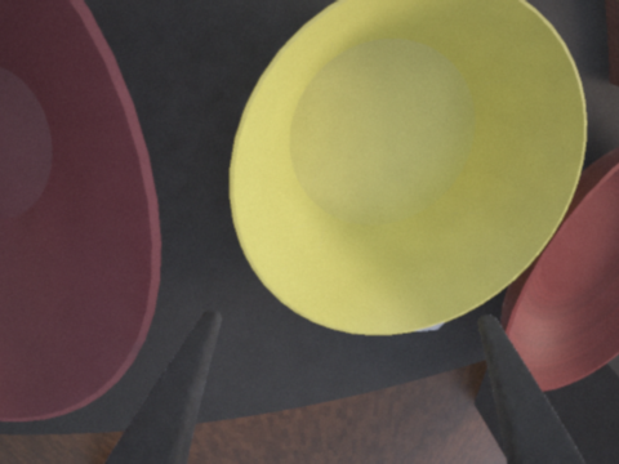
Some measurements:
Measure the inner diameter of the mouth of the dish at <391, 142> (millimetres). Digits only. 128
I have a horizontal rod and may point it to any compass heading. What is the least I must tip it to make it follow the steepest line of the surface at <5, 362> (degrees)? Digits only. 54
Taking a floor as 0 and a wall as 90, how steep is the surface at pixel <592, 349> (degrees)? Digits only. 57
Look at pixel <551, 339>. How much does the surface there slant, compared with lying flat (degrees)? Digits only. 39
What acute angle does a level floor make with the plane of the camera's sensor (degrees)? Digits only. 33
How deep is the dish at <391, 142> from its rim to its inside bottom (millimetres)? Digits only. 46
